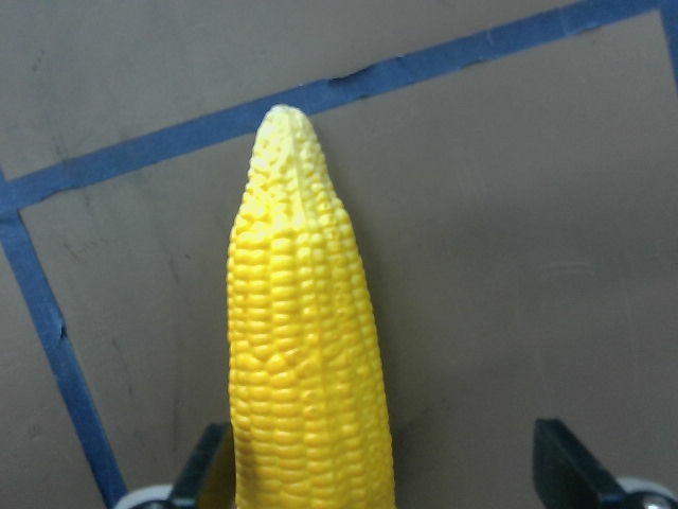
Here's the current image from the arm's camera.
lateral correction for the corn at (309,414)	left
